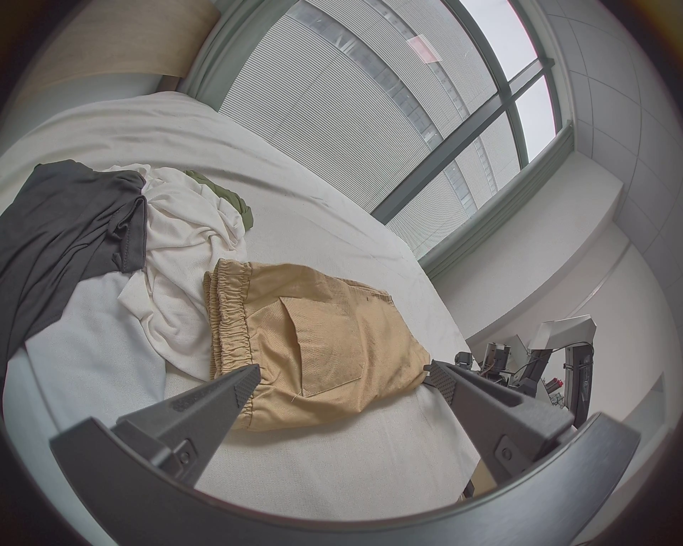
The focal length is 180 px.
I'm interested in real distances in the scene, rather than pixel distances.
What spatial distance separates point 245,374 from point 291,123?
1.217m

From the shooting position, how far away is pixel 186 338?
0.455 feet

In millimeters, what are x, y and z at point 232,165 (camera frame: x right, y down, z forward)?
(-285, -287, 401)

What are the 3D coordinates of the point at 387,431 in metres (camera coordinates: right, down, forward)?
(0.076, 0.253, 0.235)

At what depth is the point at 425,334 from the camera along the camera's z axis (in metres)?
0.570

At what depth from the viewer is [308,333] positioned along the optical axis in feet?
0.664

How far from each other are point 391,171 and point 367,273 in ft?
3.512

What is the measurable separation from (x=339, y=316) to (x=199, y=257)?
0.211 meters

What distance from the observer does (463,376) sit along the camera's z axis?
0.221ft

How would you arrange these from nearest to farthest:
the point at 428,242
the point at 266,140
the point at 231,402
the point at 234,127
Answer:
1. the point at 231,402
2. the point at 234,127
3. the point at 266,140
4. the point at 428,242

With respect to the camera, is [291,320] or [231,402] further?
[291,320]

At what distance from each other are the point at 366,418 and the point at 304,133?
4.174 ft

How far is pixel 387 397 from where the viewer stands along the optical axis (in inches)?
11.28

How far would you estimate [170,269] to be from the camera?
0.461 ft

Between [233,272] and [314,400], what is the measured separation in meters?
0.149

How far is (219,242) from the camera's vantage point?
20.0 centimetres

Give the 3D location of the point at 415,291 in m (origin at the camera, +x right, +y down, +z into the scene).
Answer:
(0.343, 0.081, 0.807)

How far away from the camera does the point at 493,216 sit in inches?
57.09

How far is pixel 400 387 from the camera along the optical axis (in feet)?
0.908

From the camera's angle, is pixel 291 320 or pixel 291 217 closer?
pixel 291 320

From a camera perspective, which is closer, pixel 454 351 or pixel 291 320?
pixel 291 320

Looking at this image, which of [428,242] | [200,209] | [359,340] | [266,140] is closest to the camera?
[200,209]

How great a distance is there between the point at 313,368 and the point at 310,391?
0.024m
